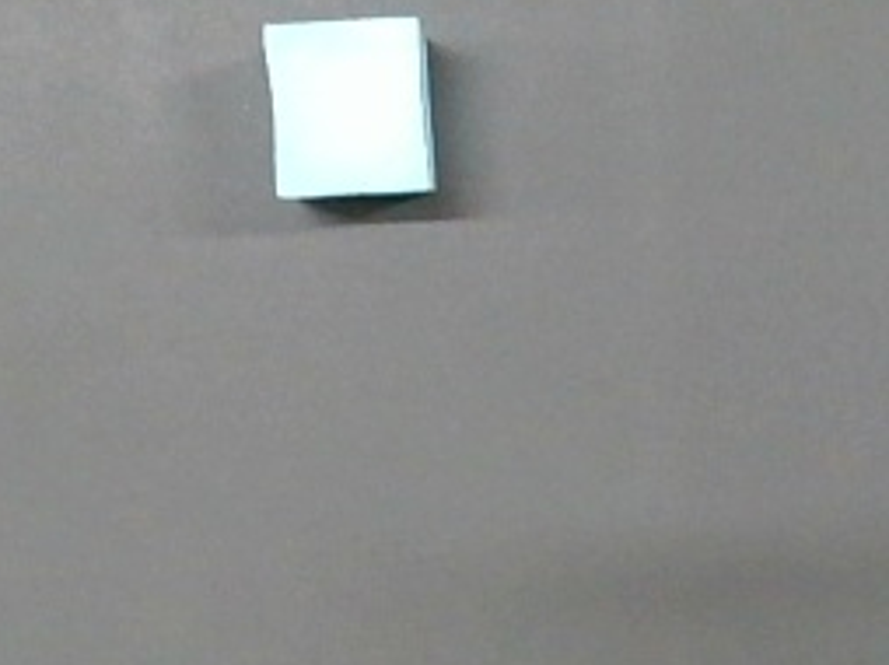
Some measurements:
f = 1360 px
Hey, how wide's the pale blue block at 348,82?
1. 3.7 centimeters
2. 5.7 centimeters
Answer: 2
